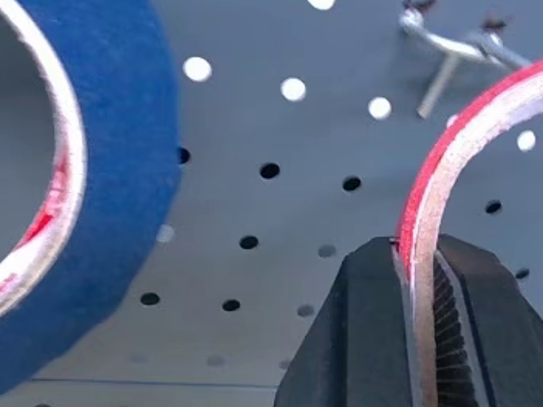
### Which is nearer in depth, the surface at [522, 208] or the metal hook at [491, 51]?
The metal hook at [491, 51].

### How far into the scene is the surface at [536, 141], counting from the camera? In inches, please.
Roughly 6.9in.

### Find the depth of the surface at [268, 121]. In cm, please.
Roughly 15.6cm.

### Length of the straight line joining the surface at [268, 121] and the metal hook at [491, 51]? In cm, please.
Roughly 6.2cm.

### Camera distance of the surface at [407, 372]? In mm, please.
Roughly 66mm.

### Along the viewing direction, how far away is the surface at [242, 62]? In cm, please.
Roughly 14.7cm.

